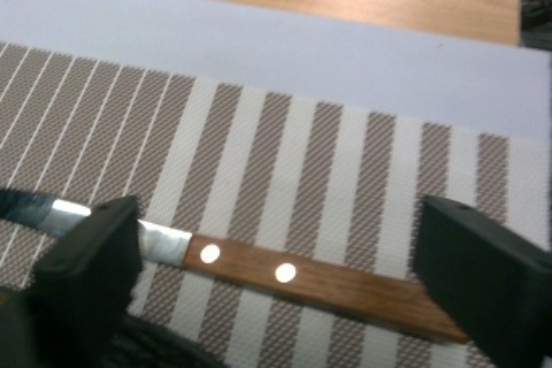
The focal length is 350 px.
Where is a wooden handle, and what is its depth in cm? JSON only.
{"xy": [370, 296], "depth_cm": 11.5}
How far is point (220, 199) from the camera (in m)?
0.141
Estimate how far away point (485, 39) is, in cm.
16.8
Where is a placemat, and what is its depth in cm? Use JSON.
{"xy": [280, 171], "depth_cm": 14.3}
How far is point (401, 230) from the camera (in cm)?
13.3
